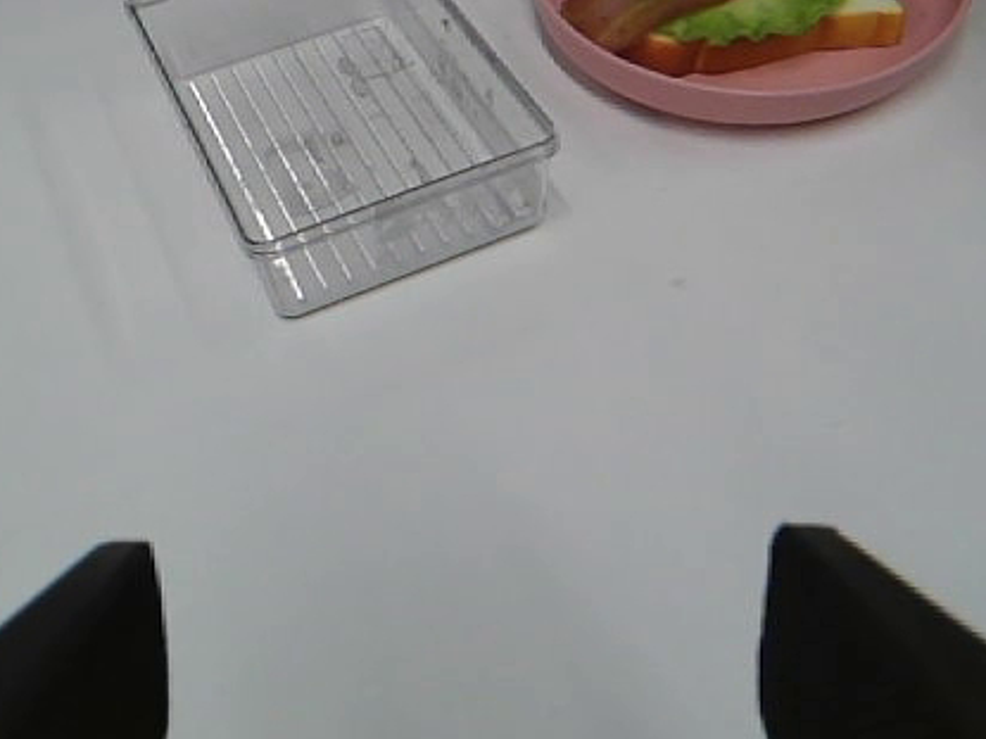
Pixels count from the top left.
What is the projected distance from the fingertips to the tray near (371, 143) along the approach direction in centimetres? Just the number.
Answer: 43.3
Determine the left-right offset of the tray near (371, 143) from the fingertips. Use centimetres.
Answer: left 3.2
